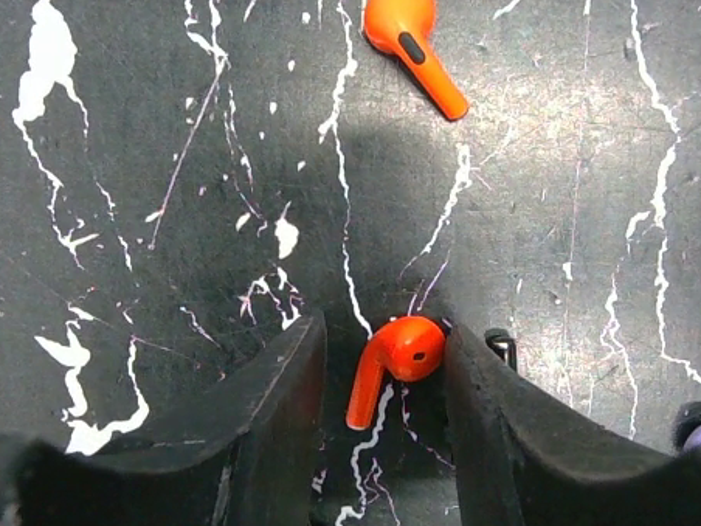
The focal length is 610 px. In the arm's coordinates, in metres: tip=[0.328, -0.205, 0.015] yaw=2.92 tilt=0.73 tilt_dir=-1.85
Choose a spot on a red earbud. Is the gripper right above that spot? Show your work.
Red earbud: pixel (407, 346)
Where the gripper would land: (383, 335)
Gap right in the image ≈ 0.006 m
Gap up in the image ≈ 0.000 m
Image right, in the arm's axes = (cos(yaw), sin(yaw)) = (cos(2.92), sin(2.92)) = (-0.976, 0.220)
Image up, in the arm's axes = (-sin(yaw), cos(yaw)) = (-0.220, -0.976)
Move = gap right · image right + gap up · image up = 0.006 · (-0.976, 0.220) + 0.000 · (-0.220, -0.976) = (-0.006, 0.001) m
Goal = tip + move = (0.328, -0.205) + (-0.006, 0.001) = (0.322, -0.204) m
Distance to move = √((-0.006)² + 0.001²) = 0.006 m
Lined up (within 0.02 m)? 0.006 < 0.02, so yes
